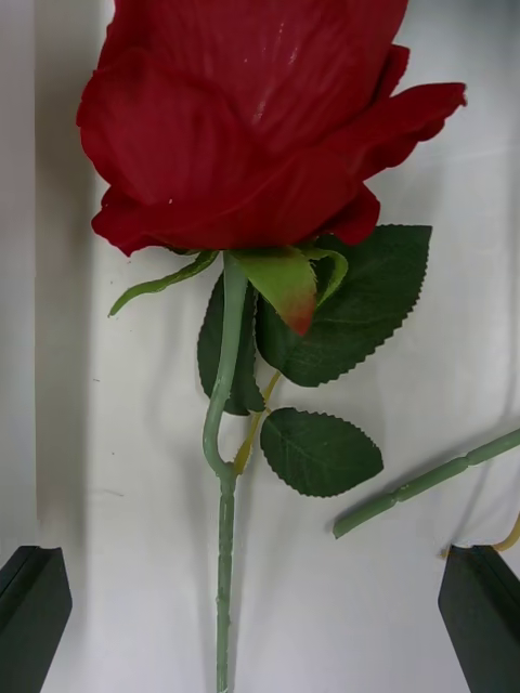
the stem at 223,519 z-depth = 17.7 cm.
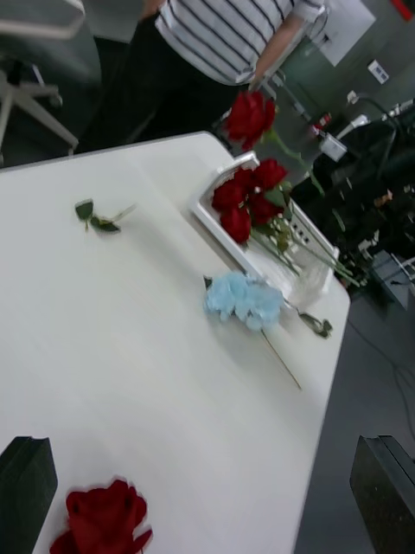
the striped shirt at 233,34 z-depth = 107.7 cm.
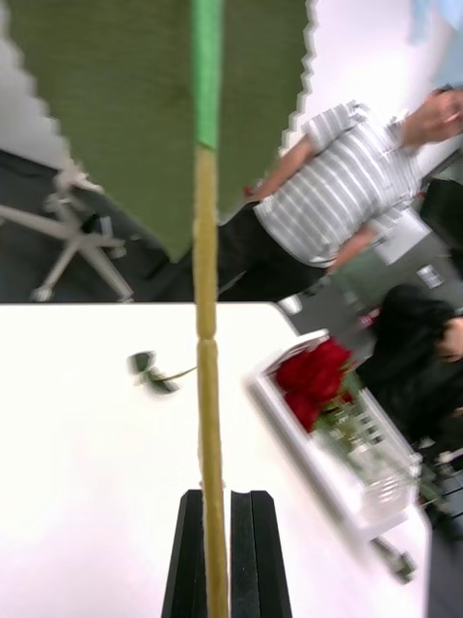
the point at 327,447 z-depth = 81.3 cm.
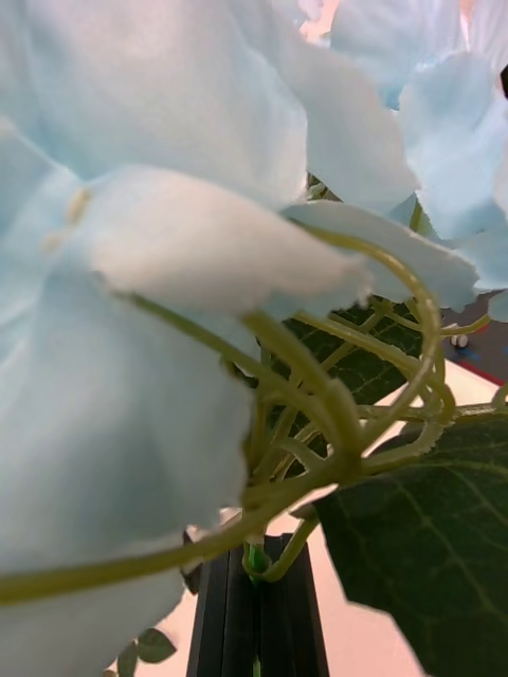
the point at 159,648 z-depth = 59.0 cm.
